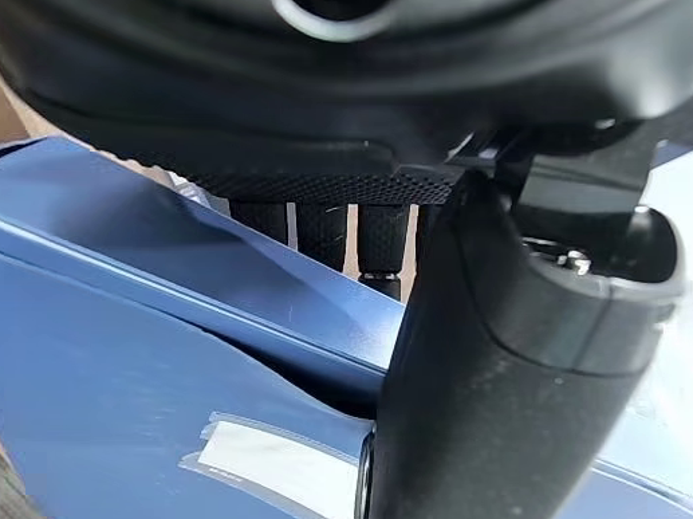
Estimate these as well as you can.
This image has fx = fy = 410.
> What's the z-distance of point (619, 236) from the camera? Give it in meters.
0.06 m, roughly.
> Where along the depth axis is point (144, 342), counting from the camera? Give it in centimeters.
It's 11 cm away.
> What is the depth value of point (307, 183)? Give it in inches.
The depth is 4 in.
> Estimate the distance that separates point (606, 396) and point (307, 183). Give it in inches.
Around 3 in.
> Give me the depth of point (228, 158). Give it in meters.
That's 0.07 m.
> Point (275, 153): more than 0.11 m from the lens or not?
No
